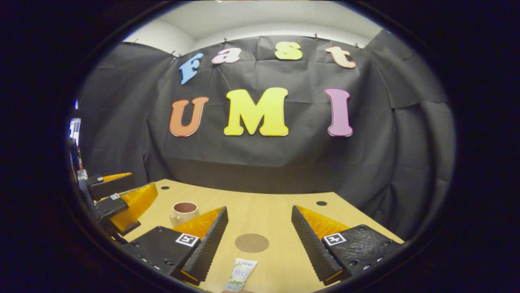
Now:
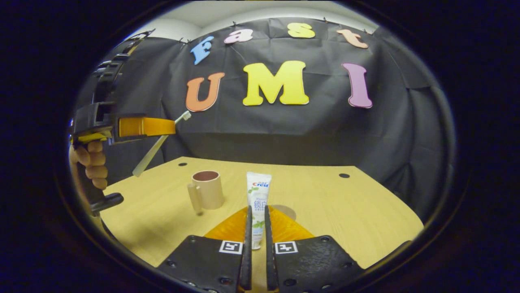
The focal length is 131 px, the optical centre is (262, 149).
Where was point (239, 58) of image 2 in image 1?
[223, 82]
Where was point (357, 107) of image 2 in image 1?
[336, 136]
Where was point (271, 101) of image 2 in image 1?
[251, 131]
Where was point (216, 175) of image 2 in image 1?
[194, 207]
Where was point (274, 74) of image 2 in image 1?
[255, 102]
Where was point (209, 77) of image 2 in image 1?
[194, 101]
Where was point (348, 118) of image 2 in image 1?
[327, 147]
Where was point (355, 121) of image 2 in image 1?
[334, 150]
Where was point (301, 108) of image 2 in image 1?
[280, 139]
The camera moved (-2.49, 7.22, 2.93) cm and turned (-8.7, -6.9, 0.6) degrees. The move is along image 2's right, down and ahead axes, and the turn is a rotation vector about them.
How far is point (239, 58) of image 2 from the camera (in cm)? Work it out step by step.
In image 1: (223, 82)
Lens distortion: too large to triangulate
Estimated depth ≈ 62.2 cm
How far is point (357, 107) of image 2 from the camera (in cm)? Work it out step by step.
In image 1: (336, 136)
Lens distortion: too large to triangulate
Estimated depth ≈ 49.1 cm
